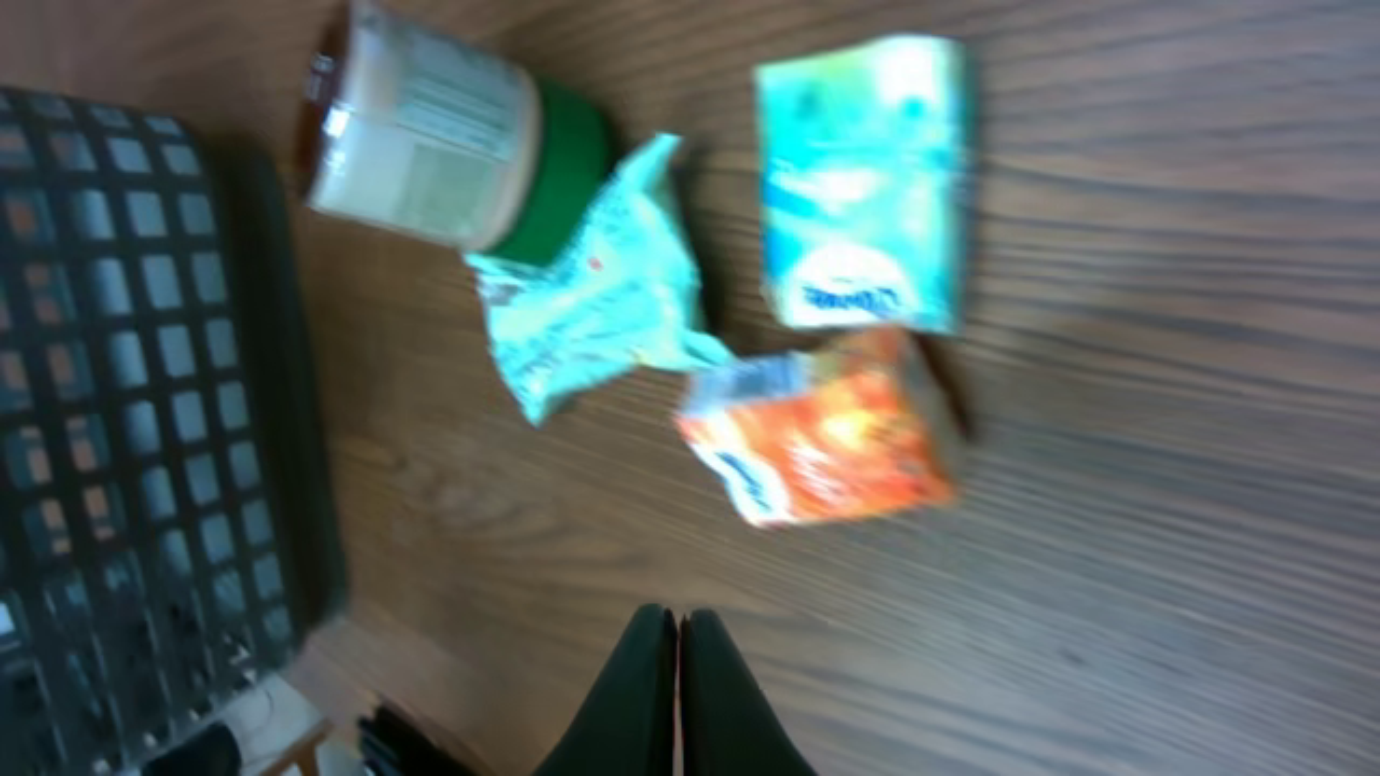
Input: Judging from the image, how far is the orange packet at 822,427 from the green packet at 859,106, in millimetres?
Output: 84
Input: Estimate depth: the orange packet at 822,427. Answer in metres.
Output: 0.188
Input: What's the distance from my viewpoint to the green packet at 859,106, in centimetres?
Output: 18.0
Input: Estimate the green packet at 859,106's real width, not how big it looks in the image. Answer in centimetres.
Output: 5.4
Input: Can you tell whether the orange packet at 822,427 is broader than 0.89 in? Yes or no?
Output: Yes.
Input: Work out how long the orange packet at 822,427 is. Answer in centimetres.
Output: 7.4
